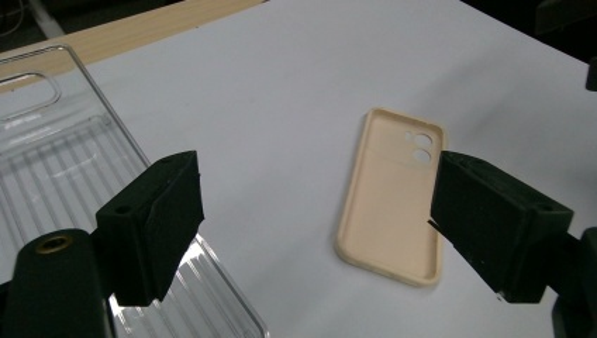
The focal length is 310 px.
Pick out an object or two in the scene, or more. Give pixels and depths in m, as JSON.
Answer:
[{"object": "case", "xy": [393, 196], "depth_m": 0.268}]

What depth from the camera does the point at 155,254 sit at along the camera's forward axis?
0.072 meters

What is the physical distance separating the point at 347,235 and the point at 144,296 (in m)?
0.188

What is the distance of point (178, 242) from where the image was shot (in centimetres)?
8.4

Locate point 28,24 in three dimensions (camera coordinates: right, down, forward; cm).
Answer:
(-115.0, -61.7, 129.7)

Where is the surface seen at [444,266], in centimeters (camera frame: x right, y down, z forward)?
(11.4, 7.6, 23.7)

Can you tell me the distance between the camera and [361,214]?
0.254 meters

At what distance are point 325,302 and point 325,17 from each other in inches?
14.47

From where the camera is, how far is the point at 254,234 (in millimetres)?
234

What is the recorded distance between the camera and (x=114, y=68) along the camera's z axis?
320 millimetres

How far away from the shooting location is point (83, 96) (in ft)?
0.963

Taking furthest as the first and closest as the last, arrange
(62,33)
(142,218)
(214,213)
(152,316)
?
(62,33), (214,213), (152,316), (142,218)

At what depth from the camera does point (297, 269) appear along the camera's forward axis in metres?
0.223

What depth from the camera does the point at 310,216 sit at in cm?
24.8

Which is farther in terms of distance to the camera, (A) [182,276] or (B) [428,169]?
(B) [428,169]

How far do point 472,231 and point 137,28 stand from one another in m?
0.452

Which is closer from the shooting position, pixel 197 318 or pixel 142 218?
pixel 142 218

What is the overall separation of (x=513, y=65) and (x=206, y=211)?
435mm
